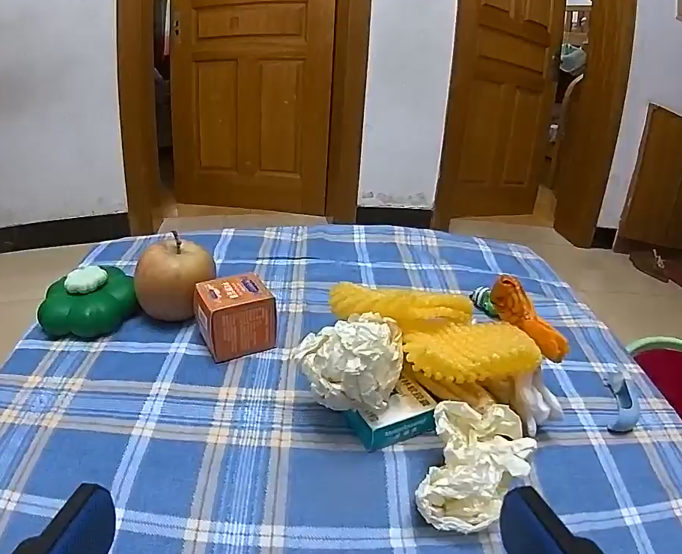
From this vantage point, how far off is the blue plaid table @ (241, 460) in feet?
0.8 feet

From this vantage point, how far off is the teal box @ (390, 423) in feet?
0.8 feet

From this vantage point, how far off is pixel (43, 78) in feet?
4.8 feet

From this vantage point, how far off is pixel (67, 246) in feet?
6.0 feet

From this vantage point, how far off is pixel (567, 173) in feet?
7.9 feet

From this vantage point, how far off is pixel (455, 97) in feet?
6.1 feet

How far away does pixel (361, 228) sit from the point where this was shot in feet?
1.8 feet

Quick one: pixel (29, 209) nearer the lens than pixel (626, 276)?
Yep

